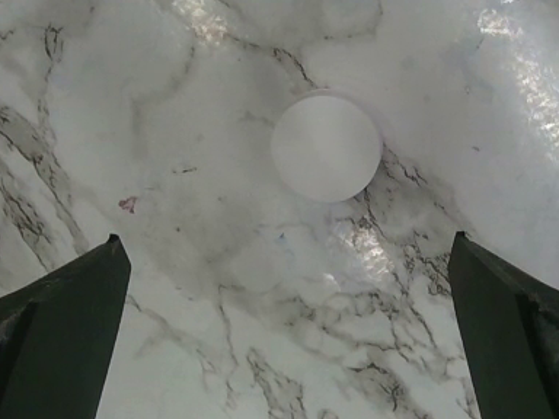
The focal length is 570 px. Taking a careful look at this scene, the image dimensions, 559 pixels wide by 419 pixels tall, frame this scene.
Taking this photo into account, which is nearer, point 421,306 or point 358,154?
point 358,154

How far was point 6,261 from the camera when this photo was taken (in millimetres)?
259

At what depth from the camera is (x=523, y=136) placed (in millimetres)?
192

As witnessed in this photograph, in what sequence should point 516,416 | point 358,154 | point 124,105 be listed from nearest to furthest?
point 516,416 < point 358,154 < point 124,105

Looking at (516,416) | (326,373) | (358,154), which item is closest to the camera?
(516,416)

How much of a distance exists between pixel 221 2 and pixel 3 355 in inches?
5.72

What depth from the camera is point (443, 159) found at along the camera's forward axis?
0.20 meters

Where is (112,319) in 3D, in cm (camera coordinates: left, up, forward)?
(4.0, -2.7, 14.3)

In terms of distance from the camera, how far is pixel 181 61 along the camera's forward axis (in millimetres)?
210

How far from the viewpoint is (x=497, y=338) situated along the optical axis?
4.46 inches

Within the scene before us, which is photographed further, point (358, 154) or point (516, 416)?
point (358, 154)

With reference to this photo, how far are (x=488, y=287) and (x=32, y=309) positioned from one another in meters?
0.09

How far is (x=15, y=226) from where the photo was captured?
0.25m

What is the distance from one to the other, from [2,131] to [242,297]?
4.71 inches

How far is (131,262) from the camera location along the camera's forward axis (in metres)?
0.24

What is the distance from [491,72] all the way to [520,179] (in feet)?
0.13

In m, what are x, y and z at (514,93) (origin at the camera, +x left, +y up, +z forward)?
(-0.080, 0.039, 0.188)

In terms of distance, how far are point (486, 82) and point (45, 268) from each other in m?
0.20

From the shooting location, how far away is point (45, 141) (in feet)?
0.77

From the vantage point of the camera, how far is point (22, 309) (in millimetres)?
102

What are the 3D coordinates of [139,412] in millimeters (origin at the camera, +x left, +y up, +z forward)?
(65, -94, 273)

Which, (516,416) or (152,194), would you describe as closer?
(516,416)

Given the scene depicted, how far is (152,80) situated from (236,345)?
0.377 feet
